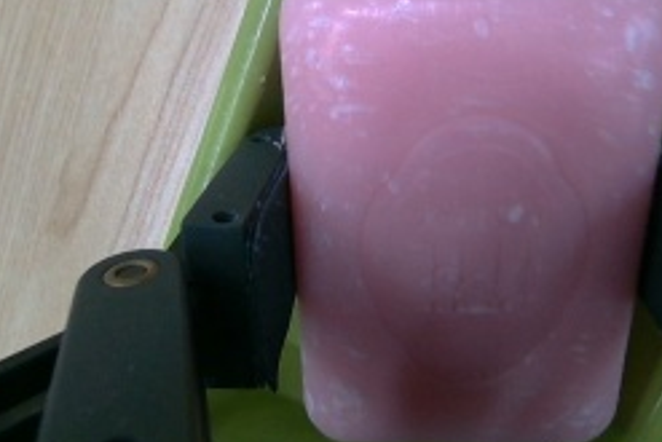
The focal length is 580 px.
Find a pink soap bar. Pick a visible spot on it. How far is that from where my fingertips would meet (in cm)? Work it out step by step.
Where the fingertips would meet: at (454, 168), depth ≈ 11.2 cm
Pink soap bar: at (478, 70), depth ≈ 6.9 cm
Forward = object depth - fingertip depth = 6.9 - 11.2 = -4.3 cm
Right of the fingertips ≈ -0.1 cm
Down from the fingertips ≈ -1.2 cm
Distance = √(forward² + right² + down²) = √((-4.3)² + (-0.1)² + (-1.2)²) = 4.5 cm
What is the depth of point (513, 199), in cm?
7.3
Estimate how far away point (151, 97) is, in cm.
13.1
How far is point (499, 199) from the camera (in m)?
0.073
